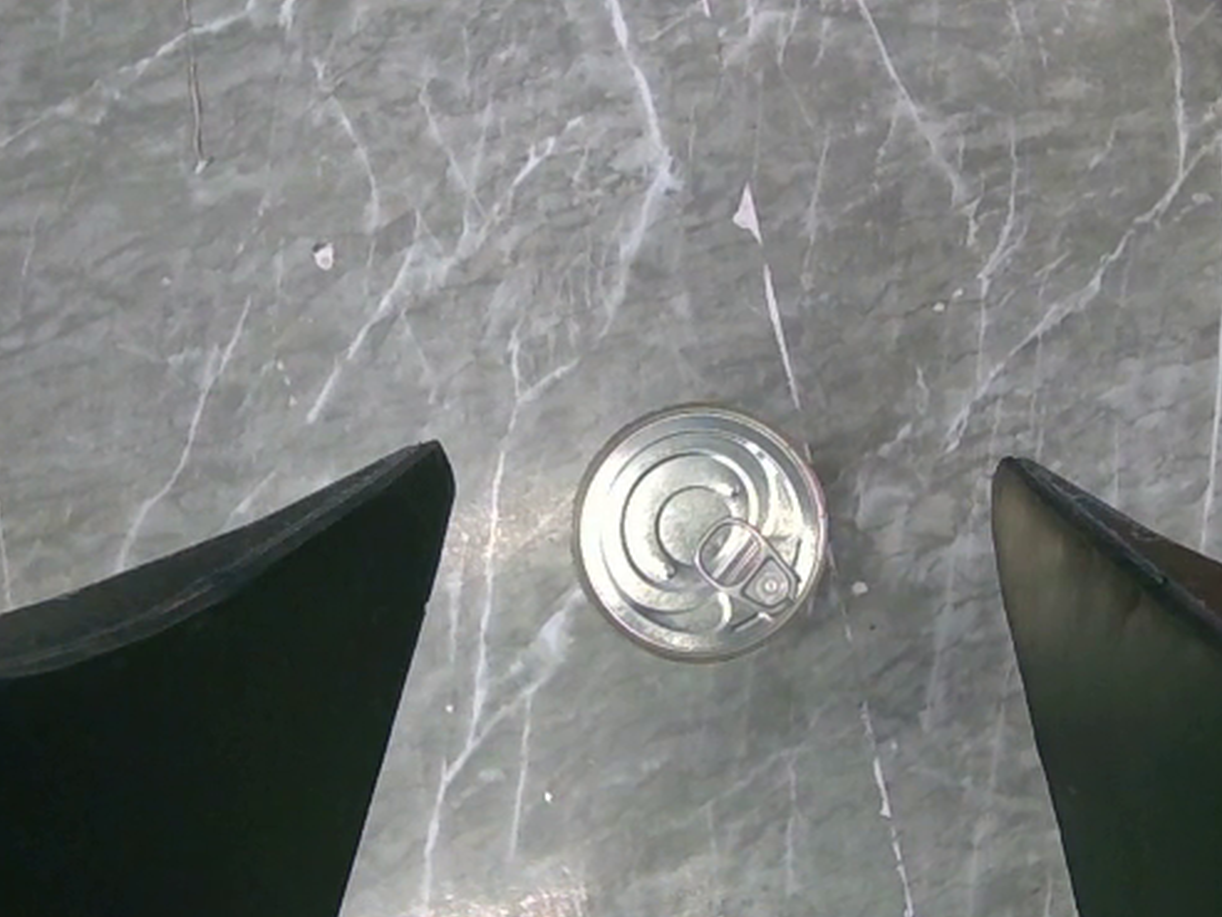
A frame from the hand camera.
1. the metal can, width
about 2.8 in
